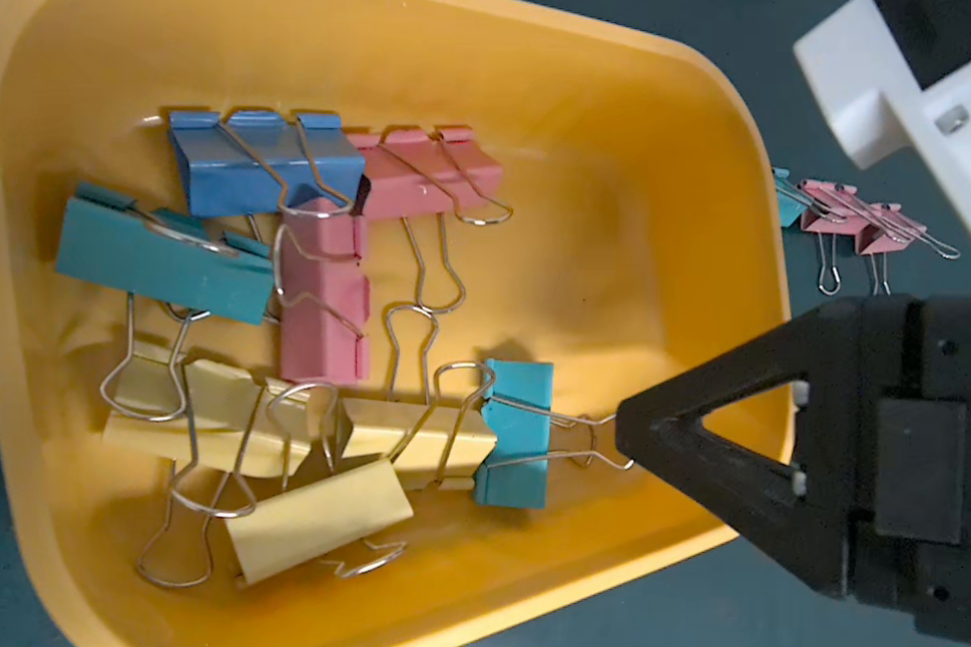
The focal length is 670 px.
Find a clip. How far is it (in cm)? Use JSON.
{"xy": [254, 159], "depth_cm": 19.1}
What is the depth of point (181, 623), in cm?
16.7
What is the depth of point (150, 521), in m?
0.187
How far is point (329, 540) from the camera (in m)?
0.191
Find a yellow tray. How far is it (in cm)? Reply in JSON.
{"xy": [627, 275], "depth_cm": 29.1}
